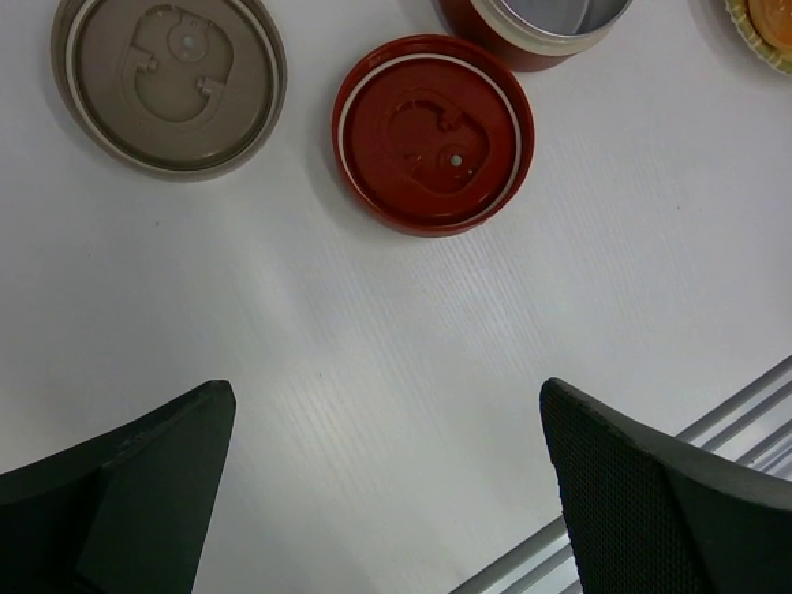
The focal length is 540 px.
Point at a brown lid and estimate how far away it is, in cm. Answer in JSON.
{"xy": [172, 78], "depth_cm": 28.6}
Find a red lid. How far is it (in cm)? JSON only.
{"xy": [433, 131], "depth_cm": 31.7}
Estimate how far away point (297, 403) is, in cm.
32.4
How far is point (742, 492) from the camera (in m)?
0.073
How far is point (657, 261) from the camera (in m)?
0.387
